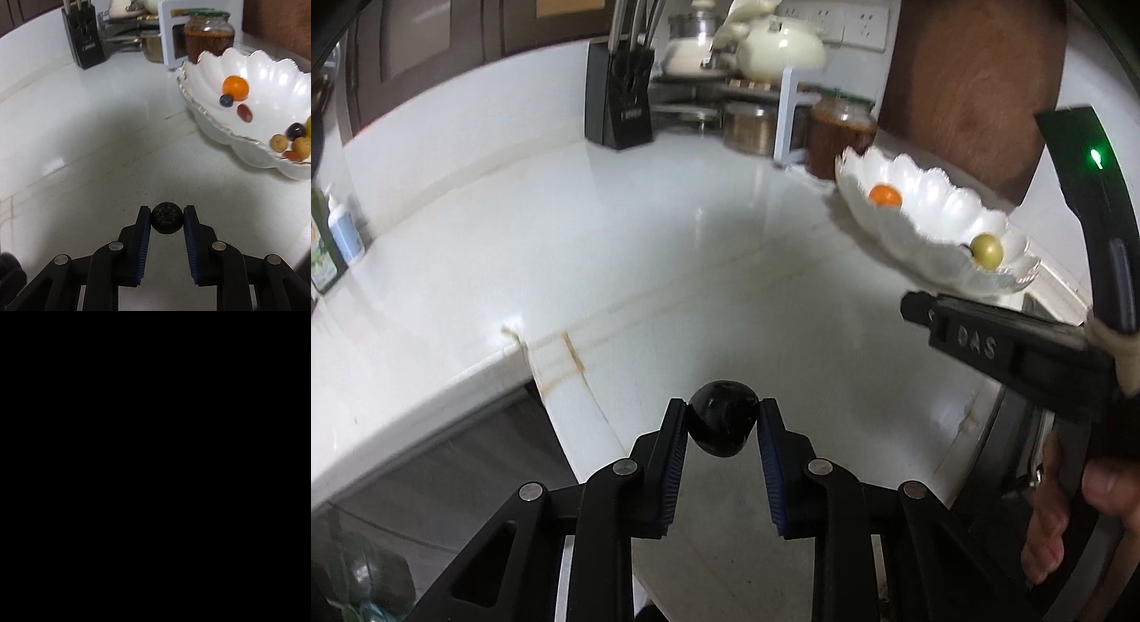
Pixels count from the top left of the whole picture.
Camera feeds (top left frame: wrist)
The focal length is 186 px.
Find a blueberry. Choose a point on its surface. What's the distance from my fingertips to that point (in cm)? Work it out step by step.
Where the fingertips would meet: at (168, 212), depth ≈ 12.9 cm
Blueberry: at (167, 221), depth ≈ 11.5 cm
Ahead = object depth - fingertip depth = 11.5 - 12.9 = -1.4 cm
Right of the fingertips ≈ -0.1 cm
Down from the fingertips ≈ 0.3 cm
Total distance = sqrt(ahead^2 + right^2 + down^2) = sqrt((-1.4)^2 + (-0.1)^2 + 0.3^2) = 1.4 cm
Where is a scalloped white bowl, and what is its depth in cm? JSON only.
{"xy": [278, 75], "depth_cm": 27.7}
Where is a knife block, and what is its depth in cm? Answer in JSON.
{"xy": [83, 36], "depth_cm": 41.8}
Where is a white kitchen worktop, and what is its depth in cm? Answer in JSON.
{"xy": [92, 146], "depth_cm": 25.0}
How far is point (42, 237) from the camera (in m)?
0.163
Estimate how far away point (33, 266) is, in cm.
13.9
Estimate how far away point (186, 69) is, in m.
0.241
